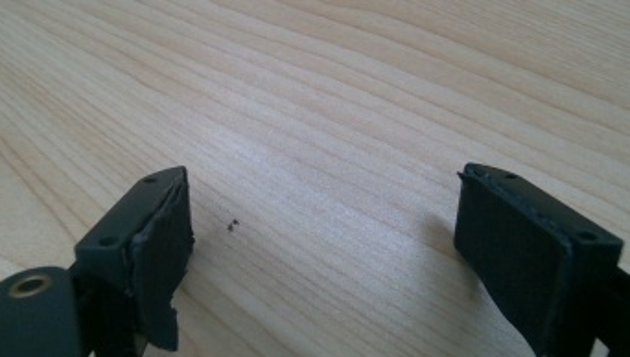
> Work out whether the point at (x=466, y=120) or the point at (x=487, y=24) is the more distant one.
The point at (x=487, y=24), it's more distant.
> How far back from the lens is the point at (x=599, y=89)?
Depth: 136 millimeters.
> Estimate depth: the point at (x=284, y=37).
Estimated at 140 millimeters.
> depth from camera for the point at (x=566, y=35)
That's 147 millimeters.
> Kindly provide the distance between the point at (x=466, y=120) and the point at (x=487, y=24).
About 46 millimeters apart.
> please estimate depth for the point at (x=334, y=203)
112 millimeters, roughly.
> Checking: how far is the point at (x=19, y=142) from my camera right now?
It's 115 millimeters away.
